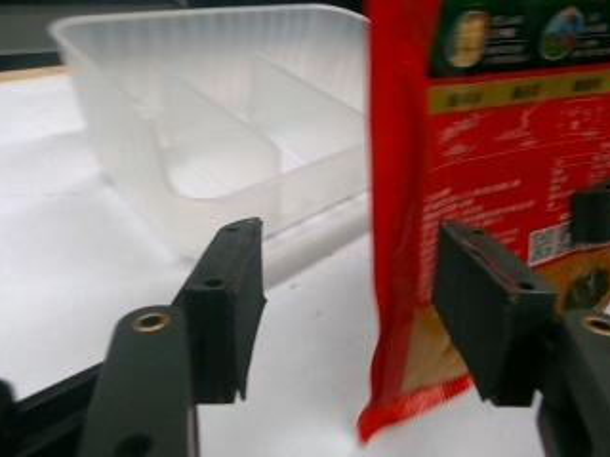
Euclidean distance the spot at pixel [105, 54] to the tray at [218, 105]: 8.1 centimeters
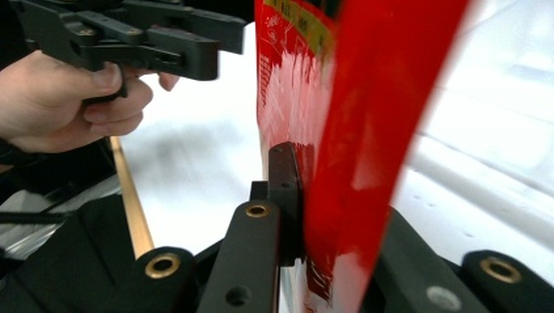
Euclidean distance the spot at pixel [53, 131] to the spot at pixel [512, 111]: 30.0 centimeters
